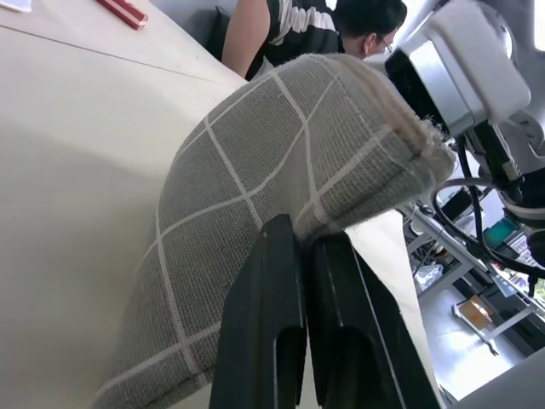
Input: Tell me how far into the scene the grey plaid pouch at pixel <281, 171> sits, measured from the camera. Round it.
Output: 11 centimeters
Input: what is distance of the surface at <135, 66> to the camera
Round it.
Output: 34 centimeters
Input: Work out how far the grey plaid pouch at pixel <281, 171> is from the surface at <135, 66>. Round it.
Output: 30 centimeters
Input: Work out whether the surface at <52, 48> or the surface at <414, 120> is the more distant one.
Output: the surface at <52, 48>
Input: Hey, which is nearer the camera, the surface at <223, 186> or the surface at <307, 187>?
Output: the surface at <307, 187>
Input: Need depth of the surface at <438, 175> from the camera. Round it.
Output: 7 centimeters
